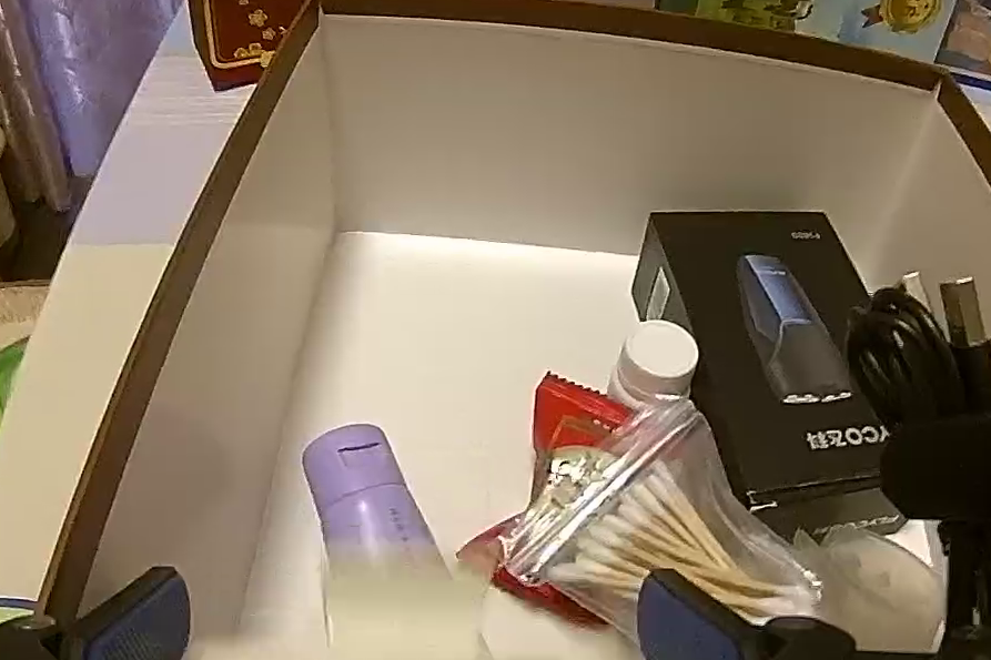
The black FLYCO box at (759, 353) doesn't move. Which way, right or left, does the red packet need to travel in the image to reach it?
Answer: right
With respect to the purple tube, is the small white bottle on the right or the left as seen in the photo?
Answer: right
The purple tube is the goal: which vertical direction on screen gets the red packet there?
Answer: down
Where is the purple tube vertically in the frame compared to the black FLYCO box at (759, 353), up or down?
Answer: down
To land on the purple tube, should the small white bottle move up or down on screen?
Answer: down
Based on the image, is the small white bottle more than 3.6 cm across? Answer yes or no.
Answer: no
